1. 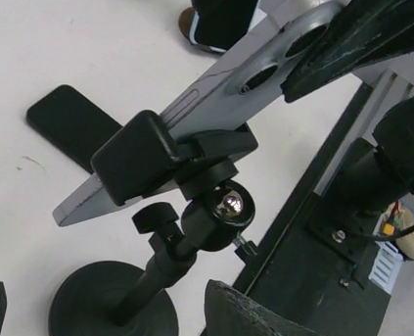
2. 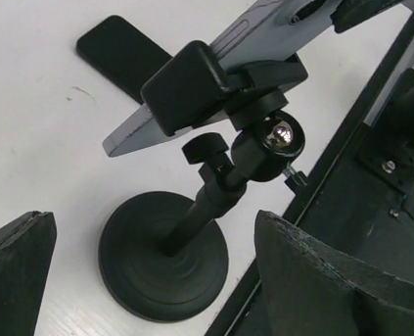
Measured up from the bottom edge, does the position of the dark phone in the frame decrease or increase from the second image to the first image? decrease
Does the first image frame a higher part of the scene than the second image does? yes
